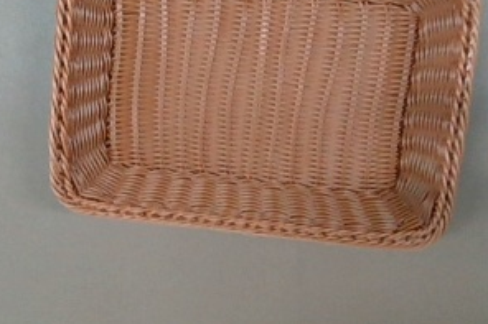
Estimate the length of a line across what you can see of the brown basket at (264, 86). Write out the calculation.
True size ~ 34.0 cm
Opposite edges: (55, 61), (466, 109)
Size in pixels = sqrt((466 - 55)**2 + (109 - 61)**2) = 414 px
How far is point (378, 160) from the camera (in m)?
0.591
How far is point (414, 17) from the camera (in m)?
0.570
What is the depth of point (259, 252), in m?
0.605
